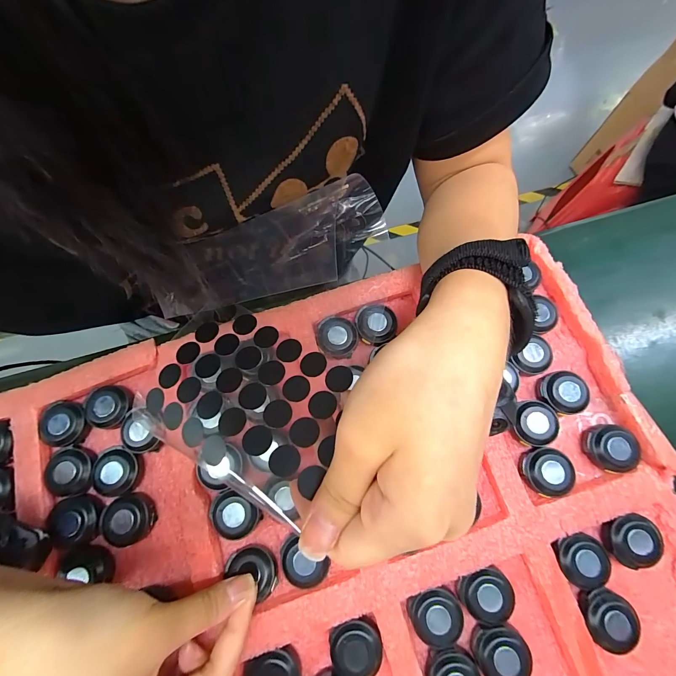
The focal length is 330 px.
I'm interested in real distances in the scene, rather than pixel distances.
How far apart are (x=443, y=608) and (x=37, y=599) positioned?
0.199m

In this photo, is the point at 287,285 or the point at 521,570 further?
the point at 287,285

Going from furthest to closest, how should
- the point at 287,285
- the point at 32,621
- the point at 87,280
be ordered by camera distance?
the point at 287,285 > the point at 87,280 > the point at 32,621

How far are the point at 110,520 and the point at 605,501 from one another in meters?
0.305

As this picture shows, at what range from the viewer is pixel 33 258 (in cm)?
18.6

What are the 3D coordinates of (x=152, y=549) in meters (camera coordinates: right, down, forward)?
(-0.119, 0.135, 0.211)

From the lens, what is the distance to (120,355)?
23.4 centimetres

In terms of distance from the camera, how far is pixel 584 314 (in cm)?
23.8

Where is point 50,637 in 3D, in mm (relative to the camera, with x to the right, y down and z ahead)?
(-111, 115, 127)

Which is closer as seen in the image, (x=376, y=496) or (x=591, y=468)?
(x=376, y=496)

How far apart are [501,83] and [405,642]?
1.085 feet

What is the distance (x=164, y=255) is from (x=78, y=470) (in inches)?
6.24

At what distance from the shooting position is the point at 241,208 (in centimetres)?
18.4

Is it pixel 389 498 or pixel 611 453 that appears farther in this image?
pixel 611 453

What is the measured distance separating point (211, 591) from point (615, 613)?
0.743ft

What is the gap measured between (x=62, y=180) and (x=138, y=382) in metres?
0.151

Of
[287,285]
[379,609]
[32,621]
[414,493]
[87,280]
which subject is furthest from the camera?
[287,285]

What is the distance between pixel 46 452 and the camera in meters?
0.220

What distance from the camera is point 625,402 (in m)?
0.221

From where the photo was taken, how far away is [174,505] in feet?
0.711

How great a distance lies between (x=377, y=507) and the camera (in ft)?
0.363

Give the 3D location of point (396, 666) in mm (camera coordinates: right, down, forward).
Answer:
(32, 183, 184)

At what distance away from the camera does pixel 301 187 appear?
0.190 metres
